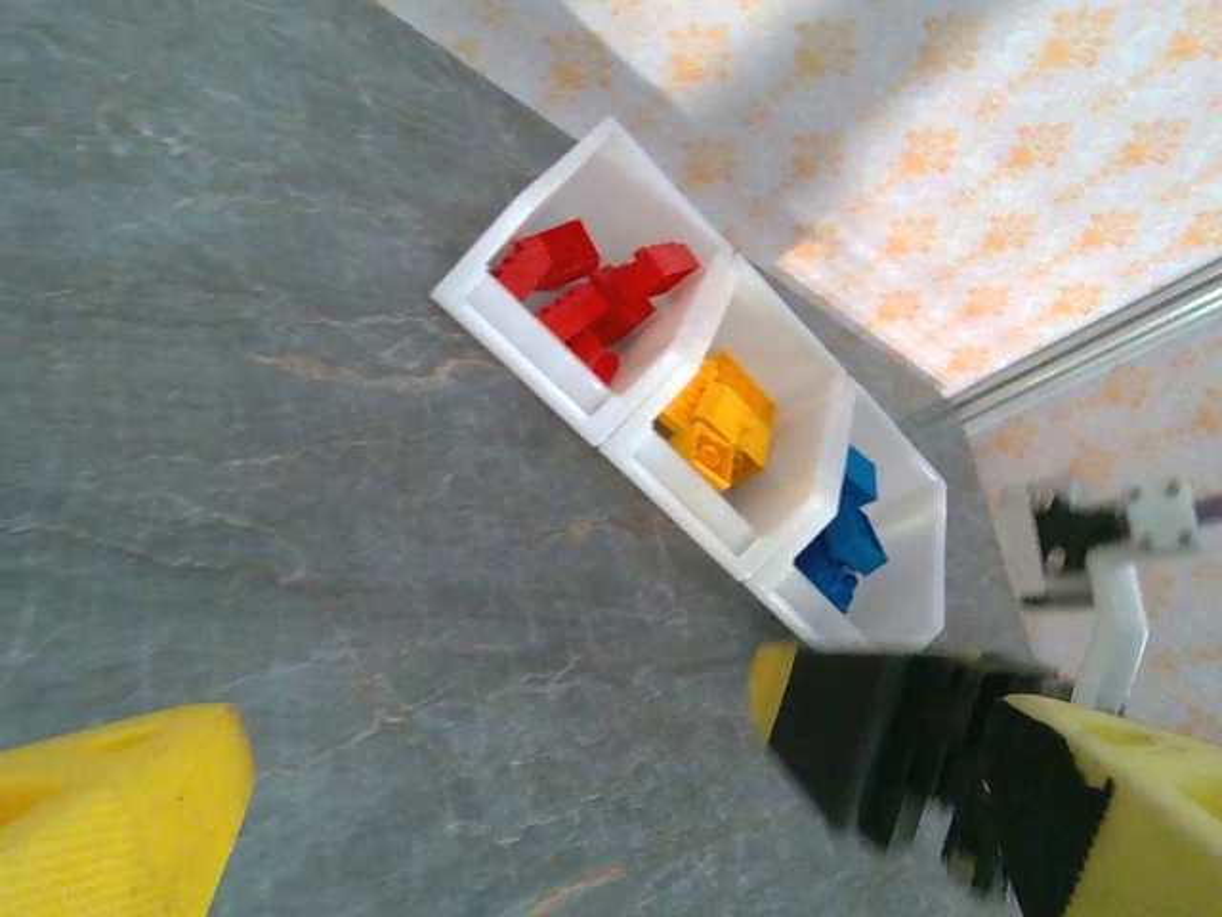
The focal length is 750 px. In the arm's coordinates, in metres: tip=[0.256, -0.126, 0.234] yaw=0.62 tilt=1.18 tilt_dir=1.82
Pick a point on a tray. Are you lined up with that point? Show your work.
Tray: pixel (545, 344)
Spot straight below the gripper: (156, 869)
Gap right in the image ≈ 0.105 m
Gap up in the image ≈ 0.249 m
Image right, in the arm's axes = (cos(yaw), sin(yaw)) = (cos(0.62), sin(0.62)) = (0.814, 0.581)
Image up, in the arm's axes = (-sin(yaw), cos(yaw)) = (-0.581, 0.814)
Move = gap right × image right + gap up × image up = 0.105 × (0.814, 0.581) + 0.249 × (-0.581, 0.814) = (-0.059, 0.264) m
New position = tip + move = (0.256, -0.126) + (-0.059, 0.264) = (0.197, 0.138) m
Distance to move = √((-0.059)² + 0.264²) = 0.271 m
Lined up (within 0.02 m)? 0.271 ≥ 0.02, so no
